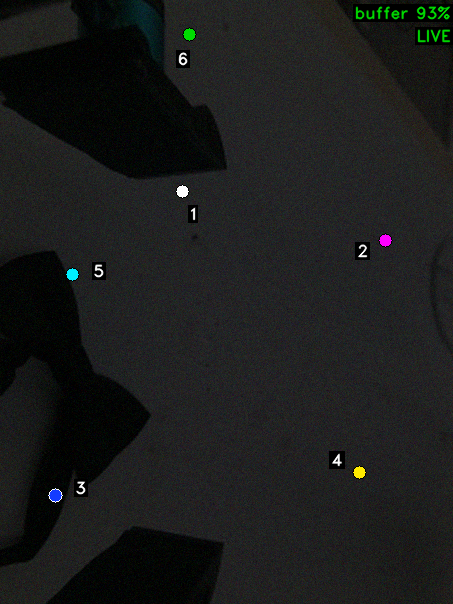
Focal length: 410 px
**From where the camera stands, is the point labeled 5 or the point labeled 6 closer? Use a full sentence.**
Of the point labeled 5 and the point labeled 6, the shallower in depth is the point labeled 5.

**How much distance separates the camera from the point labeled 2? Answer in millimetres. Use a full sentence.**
The point labeled 2 is at a depth of 377 mm.

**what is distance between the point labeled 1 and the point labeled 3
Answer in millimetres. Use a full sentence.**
The distance from the point labeled 1 to the point labeled 3 is 171 mm.

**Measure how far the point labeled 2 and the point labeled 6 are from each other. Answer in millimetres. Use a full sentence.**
The estimated distance from the point labeled 6 to the point labeled 2 is 234 mm.

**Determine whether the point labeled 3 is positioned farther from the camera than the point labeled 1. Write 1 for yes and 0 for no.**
0

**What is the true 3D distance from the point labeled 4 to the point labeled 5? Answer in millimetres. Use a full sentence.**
Going straight from the point labeled 4 to the point labeled 5 covers 257 mm.

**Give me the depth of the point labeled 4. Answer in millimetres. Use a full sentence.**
The point labeled 4 sits 314 mm from the camera.

